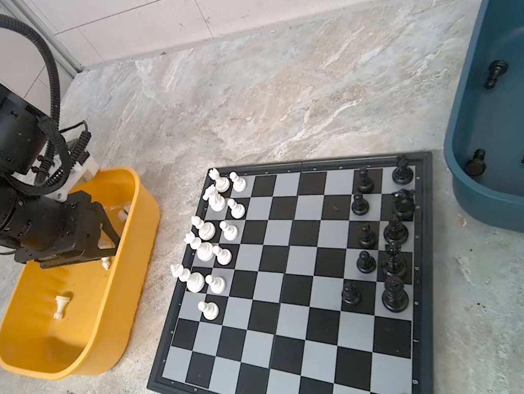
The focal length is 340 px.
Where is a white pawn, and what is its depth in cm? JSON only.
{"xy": [222, 254], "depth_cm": 36.4}
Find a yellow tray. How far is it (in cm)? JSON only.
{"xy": [47, 348], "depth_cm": 44.7}
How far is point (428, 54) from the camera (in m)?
0.399
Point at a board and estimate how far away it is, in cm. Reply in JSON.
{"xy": [303, 363], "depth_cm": 29.1}
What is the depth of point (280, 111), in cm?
46.3
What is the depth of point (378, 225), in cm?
31.6
